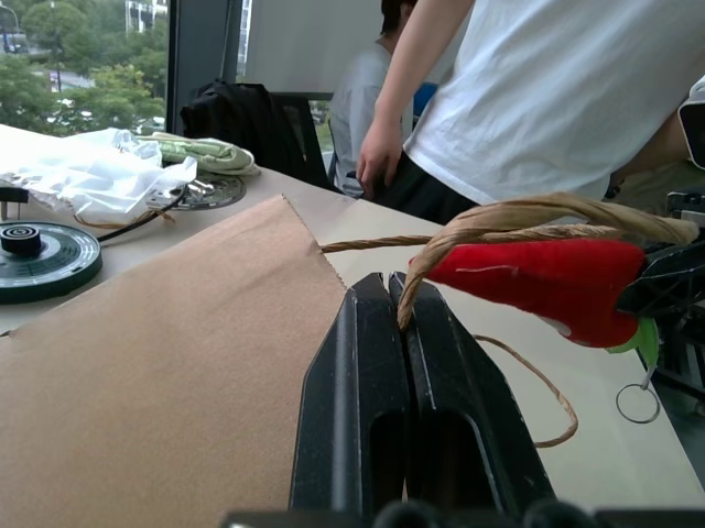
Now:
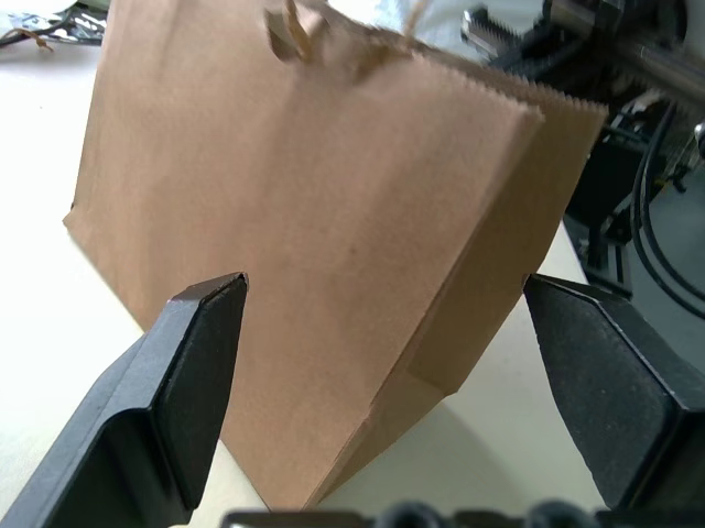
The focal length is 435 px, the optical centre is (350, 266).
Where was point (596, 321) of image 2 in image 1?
on the gripper
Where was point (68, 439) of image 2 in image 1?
on the gripper
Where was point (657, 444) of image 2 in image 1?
on the gripper
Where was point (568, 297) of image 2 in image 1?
on the gripper
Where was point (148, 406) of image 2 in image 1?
on the gripper
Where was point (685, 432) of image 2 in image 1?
on the gripper
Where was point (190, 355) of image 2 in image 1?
on the gripper
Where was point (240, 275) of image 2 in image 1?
on the gripper
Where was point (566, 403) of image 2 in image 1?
on the gripper
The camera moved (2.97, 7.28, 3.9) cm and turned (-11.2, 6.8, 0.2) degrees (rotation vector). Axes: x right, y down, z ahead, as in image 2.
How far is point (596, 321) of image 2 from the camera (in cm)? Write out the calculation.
In image 1: it moves with the camera, so can't triangulate
Depth by eye ≈ 7.7 cm
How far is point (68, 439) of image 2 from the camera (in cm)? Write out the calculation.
In image 1: it moves with the camera, so can't triangulate
Depth by eye ≈ 5.7 cm
